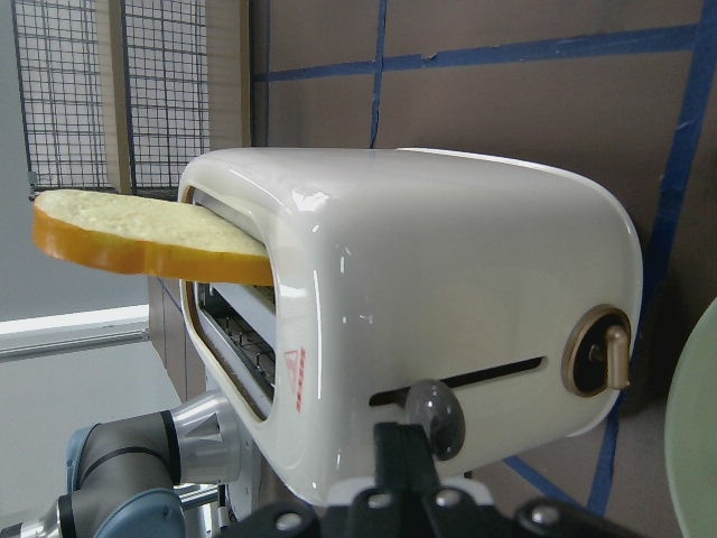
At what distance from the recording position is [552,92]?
10.65 inches

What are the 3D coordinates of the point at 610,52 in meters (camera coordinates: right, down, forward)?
(0.114, -0.100, 0.241)

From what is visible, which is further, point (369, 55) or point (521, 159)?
point (369, 55)

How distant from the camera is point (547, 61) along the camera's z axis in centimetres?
27.1

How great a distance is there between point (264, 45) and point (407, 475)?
582 mm

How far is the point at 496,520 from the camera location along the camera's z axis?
4.29 inches

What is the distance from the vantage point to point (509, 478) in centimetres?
32.3

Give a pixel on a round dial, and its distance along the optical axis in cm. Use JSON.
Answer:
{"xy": [599, 350], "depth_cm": 20.7}

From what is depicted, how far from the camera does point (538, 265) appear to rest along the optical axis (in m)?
0.20

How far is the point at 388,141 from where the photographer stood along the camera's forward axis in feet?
1.33

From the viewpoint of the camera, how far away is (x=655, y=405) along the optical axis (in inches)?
9.37

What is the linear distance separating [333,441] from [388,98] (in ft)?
0.98

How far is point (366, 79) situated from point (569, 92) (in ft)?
0.66

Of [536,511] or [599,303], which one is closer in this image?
[536,511]

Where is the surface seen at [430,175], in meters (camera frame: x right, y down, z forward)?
(0.027, -0.037, 0.213)

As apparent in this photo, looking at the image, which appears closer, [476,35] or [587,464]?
[587,464]

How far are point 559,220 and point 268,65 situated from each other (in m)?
0.48

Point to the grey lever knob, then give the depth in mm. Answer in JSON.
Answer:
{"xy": [434, 414], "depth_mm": 156}

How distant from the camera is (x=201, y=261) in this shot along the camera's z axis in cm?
19.6
